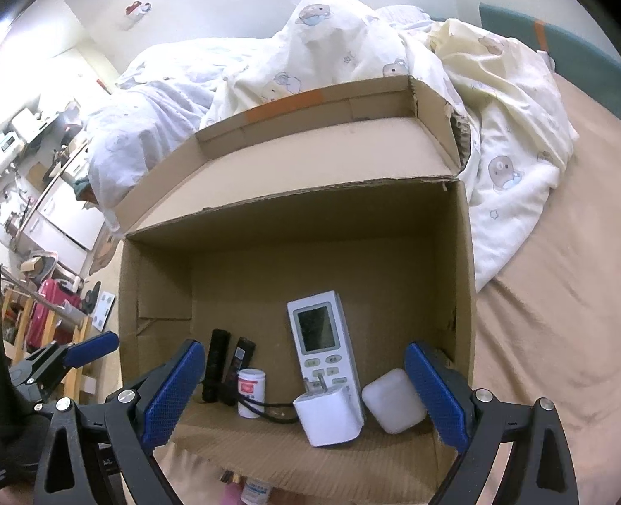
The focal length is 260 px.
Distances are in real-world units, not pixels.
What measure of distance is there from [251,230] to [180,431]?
0.189 m

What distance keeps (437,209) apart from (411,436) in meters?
0.180

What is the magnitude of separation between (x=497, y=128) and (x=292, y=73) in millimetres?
278

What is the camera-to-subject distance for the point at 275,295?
24.5 cm

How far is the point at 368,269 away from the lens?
0.217 meters

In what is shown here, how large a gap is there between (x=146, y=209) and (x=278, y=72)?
0.245 m

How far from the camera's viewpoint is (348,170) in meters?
0.144

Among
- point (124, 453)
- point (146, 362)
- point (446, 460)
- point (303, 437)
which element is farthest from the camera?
point (146, 362)

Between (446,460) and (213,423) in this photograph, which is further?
(213,423)

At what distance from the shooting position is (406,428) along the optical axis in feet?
0.529

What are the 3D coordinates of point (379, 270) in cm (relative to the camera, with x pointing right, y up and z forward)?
(6.0, -1.5, 21.4)

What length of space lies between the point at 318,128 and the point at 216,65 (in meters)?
0.616

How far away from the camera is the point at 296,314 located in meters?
0.212

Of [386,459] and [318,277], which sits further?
[318,277]

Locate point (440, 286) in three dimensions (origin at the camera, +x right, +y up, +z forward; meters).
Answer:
(0.101, -0.025, 0.178)

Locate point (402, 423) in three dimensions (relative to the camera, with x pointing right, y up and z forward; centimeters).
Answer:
(7.6, -13.6, 16.1)

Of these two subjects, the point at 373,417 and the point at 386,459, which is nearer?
the point at 386,459

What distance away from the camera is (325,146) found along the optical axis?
0.198 meters

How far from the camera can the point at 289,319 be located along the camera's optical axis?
234 millimetres

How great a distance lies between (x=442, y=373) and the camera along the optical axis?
7.7 cm

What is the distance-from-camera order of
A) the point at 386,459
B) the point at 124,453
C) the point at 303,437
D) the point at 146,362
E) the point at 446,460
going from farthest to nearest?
1. the point at 146,362
2. the point at 303,437
3. the point at 386,459
4. the point at 446,460
5. the point at 124,453

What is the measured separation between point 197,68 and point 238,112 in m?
0.509

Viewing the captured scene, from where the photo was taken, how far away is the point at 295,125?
0.914 ft
